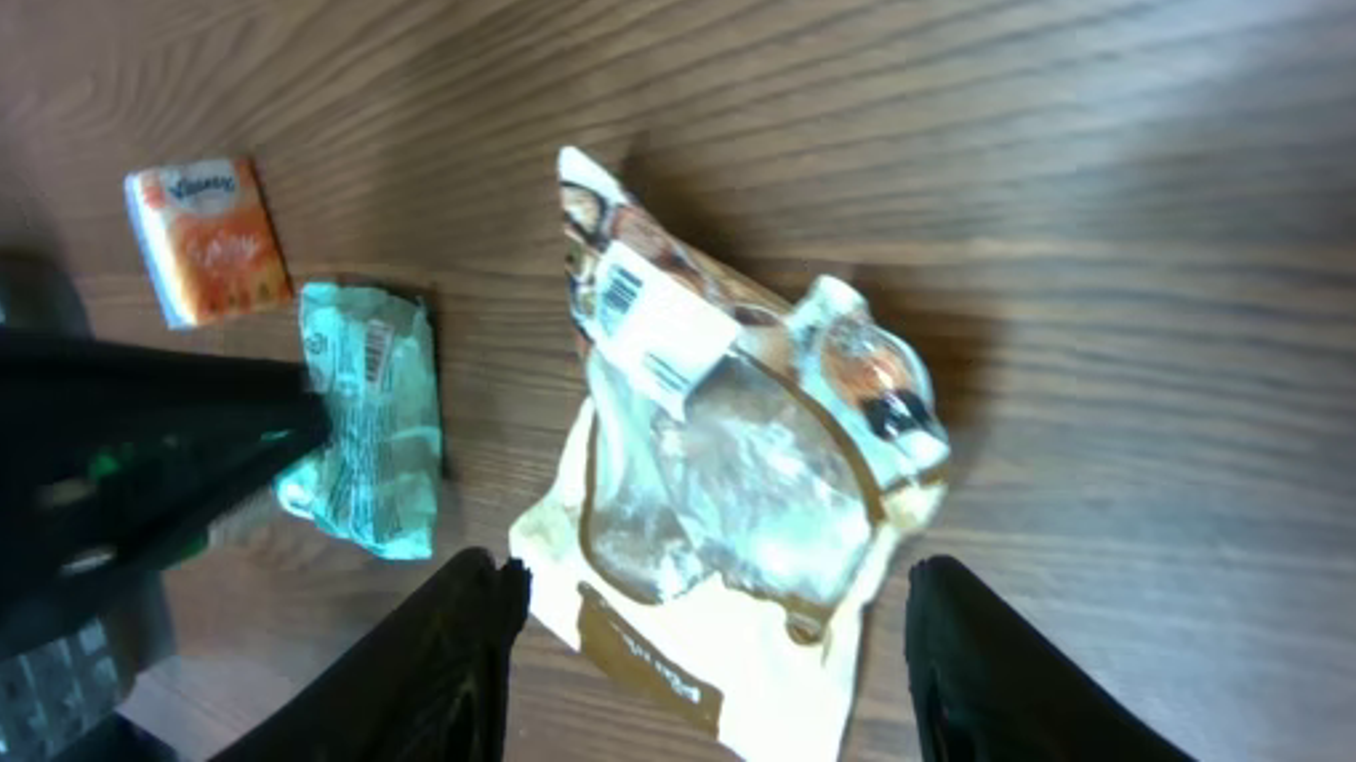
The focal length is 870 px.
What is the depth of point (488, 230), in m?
0.35
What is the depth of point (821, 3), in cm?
24.3
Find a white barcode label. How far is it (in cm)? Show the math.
Pixel: (662, 331)
Endpoints: (598, 295), (711, 371)
Apparent span = sqrt((711 - 598)^2 + (371 - 295)^2) = 136 px
Actual span ≈ 4.5 cm
Distance from the camera = focal length * actual span / apparent span = 870 * 4.5 / 136 = 28.8 cm
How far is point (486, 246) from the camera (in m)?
0.35
